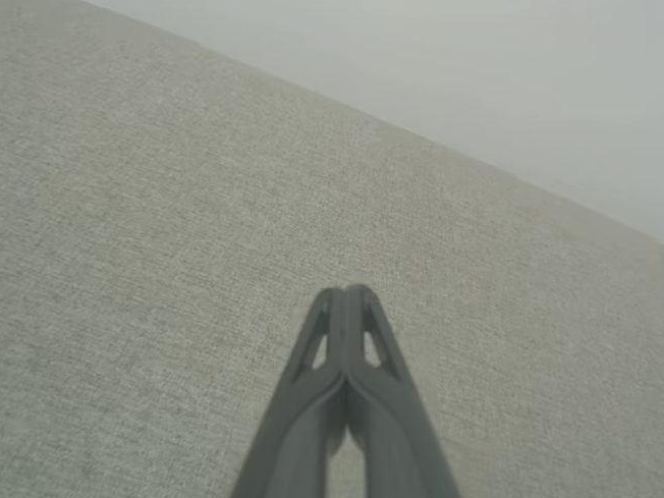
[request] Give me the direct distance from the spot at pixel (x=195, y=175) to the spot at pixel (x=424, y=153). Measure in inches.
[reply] 8.3 inches
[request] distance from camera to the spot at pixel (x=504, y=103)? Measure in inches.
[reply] 25.0 inches
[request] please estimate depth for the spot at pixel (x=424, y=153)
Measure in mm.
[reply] 427 millimetres
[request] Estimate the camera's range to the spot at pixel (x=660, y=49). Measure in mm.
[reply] 562 millimetres
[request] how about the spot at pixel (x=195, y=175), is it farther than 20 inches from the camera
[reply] nope
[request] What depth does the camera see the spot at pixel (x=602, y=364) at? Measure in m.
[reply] 0.282 metres
